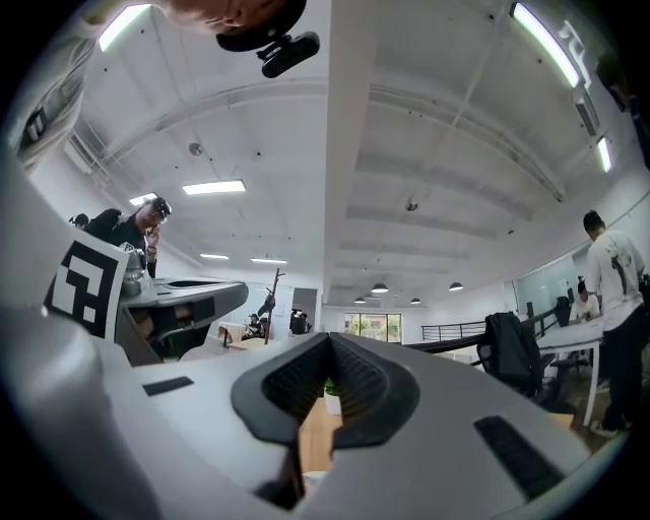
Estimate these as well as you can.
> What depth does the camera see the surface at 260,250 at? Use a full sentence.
Seen from the camera, the surface at 260,250 lies at a depth of 5.56 metres.
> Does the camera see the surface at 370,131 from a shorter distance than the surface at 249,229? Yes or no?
Yes.
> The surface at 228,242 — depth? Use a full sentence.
The photo places the surface at 228,242 at a depth of 5.09 metres.
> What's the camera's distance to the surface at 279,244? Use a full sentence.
In camera coordinates, the surface at 279,244 has a depth of 5.06 metres.
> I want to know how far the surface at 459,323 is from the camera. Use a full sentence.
From the viewpoint of this photo, the surface at 459,323 is 4.47 metres away.
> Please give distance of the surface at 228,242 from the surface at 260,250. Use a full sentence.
The Euclidean distance from the surface at 228,242 to the surface at 260,250 measures 1.26 metres.
